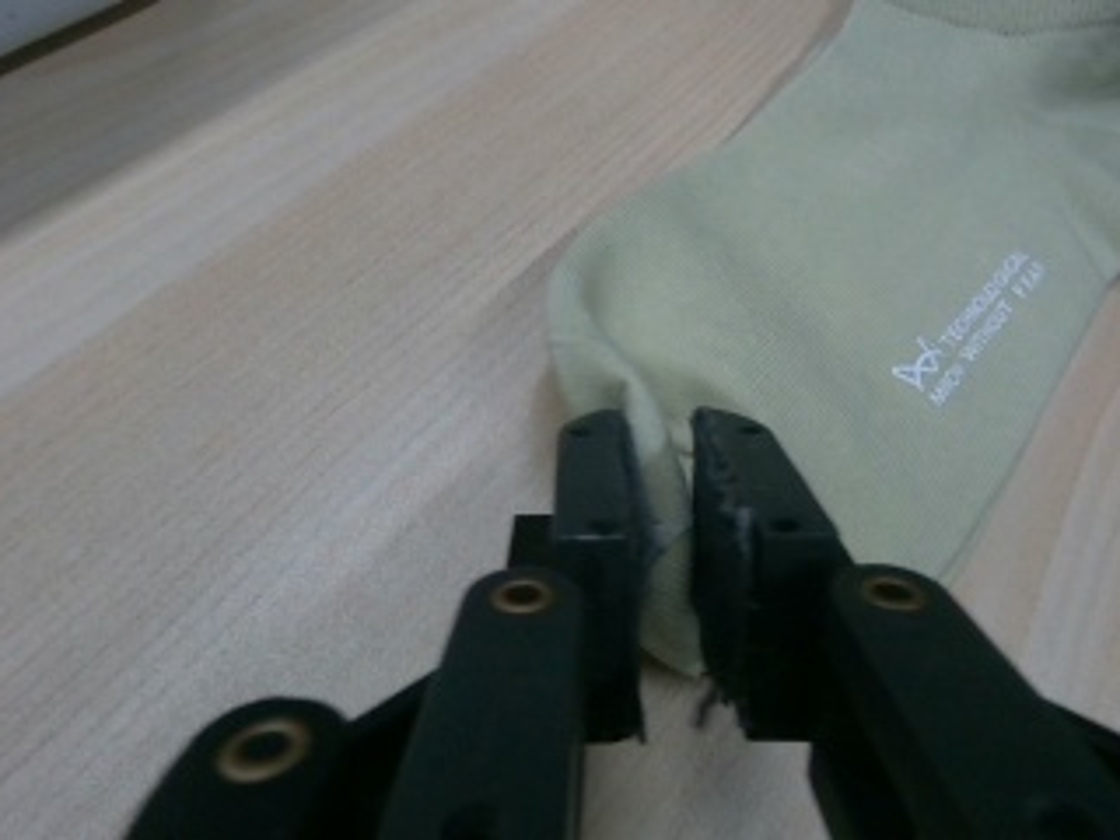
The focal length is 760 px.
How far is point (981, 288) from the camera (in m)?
0.137
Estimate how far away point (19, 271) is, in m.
0.117
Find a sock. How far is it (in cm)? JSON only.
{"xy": [838, 288], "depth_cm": 12.8}
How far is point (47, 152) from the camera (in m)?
0.128
